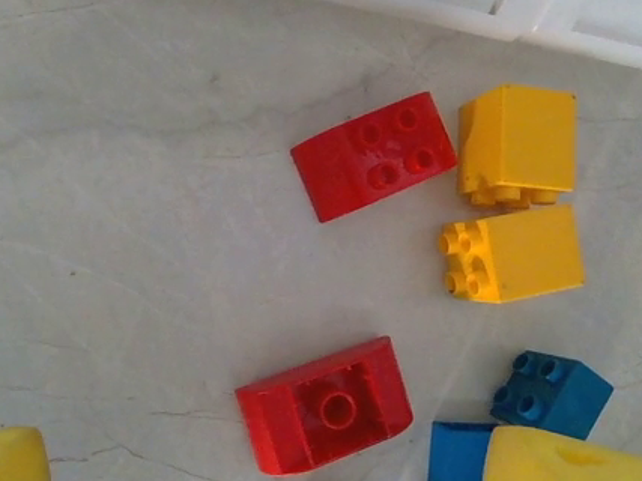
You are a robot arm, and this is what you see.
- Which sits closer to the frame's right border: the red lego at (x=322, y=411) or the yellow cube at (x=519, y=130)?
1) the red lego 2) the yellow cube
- 2) the yellow cube
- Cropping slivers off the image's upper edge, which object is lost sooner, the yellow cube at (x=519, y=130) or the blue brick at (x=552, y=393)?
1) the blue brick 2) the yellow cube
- 2) the yellow cube
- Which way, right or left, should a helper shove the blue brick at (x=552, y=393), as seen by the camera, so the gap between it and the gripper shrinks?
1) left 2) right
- 1) left
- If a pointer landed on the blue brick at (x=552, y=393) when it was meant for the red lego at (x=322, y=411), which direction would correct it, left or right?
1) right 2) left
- 2) left
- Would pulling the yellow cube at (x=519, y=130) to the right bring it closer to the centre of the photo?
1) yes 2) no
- 2) no
